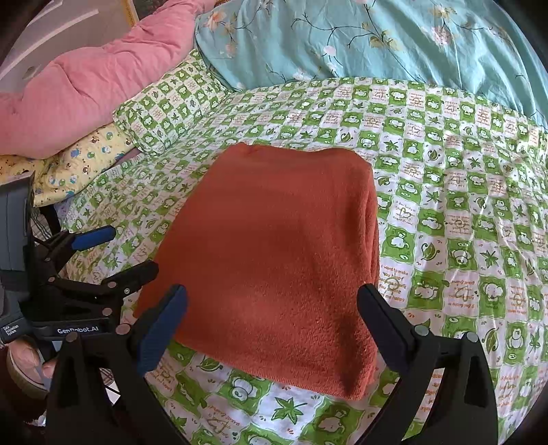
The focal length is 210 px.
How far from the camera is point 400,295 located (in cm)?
16.0

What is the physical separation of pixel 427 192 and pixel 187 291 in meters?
0.310

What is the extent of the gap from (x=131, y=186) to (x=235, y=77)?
1.445 ft

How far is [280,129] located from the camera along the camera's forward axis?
1.283 ft

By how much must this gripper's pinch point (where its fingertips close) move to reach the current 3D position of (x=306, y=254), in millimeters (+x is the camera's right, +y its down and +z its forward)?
(26, -13, 36)

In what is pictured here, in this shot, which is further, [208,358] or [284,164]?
[284,164]

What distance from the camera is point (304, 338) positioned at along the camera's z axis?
5.18 inches

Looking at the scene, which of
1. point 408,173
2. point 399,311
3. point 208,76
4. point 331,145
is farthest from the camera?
point 208,76

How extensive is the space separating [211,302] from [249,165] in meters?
0.185

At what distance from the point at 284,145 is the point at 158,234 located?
10.16 inches

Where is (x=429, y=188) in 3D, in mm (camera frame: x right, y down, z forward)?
(220, -52, 230)

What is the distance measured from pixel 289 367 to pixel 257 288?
2.59 inches

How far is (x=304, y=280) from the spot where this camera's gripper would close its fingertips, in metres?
0.033

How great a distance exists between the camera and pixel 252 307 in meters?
0.149

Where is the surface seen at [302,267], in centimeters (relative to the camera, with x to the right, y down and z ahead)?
(2.4, 3.2, 15.9)

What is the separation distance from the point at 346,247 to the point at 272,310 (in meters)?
0.080

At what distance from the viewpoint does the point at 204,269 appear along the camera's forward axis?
177 mm

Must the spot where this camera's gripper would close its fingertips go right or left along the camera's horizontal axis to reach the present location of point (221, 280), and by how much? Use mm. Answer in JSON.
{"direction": "left", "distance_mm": 43}

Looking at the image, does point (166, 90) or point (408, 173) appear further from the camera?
point (166, 90)

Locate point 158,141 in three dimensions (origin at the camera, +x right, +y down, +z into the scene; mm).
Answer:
(-325, -242, 505)

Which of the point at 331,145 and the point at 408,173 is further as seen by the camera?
the point at 331,145

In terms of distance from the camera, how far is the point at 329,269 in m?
0.152

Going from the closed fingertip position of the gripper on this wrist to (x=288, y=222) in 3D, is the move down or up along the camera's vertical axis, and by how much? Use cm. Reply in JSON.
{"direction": "up", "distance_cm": 3.9}

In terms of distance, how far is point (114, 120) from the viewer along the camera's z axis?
0.421 metres

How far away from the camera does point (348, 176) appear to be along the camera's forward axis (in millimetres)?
217

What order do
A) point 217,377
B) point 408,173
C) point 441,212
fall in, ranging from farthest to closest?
point 408,173, point 441,212, point 217,377

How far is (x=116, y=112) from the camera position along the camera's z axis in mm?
412
